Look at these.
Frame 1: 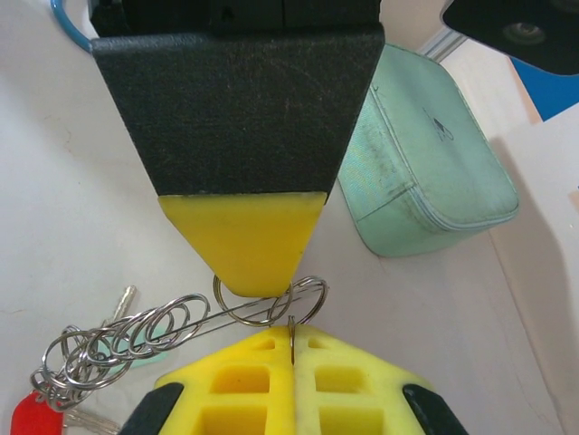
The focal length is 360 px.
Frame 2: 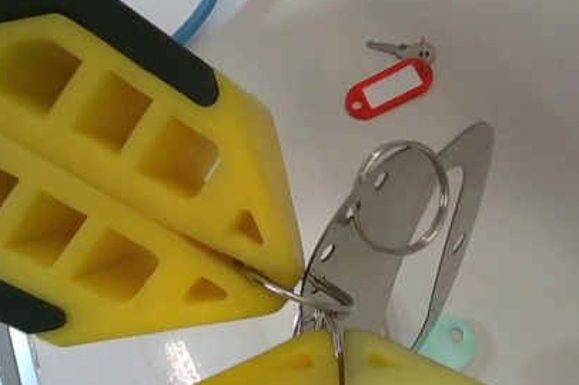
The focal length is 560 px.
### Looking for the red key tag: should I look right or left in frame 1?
Left.

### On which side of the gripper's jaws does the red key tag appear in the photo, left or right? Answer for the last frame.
Right.

